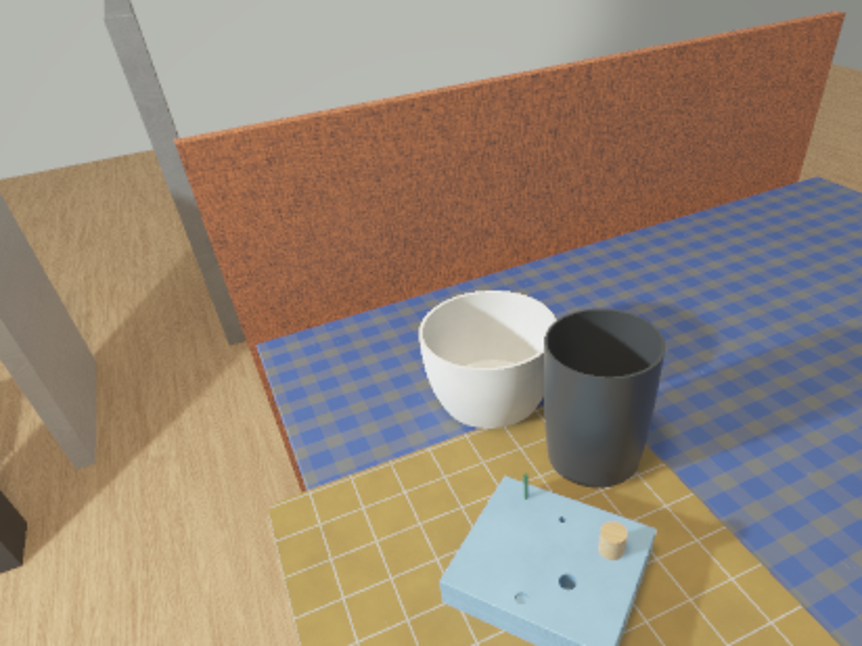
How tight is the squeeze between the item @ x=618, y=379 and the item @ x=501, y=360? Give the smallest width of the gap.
Around 0.017 meters
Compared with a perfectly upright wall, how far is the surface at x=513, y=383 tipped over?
Around 3°
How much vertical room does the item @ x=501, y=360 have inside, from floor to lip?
Around 0.085 meters
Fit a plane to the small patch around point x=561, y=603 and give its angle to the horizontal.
Around 0°
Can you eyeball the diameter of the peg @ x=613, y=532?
Around 0.020 meters
